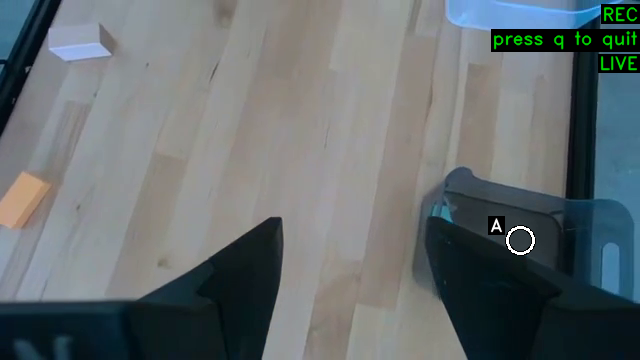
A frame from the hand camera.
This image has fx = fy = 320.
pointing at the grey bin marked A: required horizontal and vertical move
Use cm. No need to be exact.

right 24 / down 16

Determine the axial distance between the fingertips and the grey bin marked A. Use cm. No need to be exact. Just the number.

25

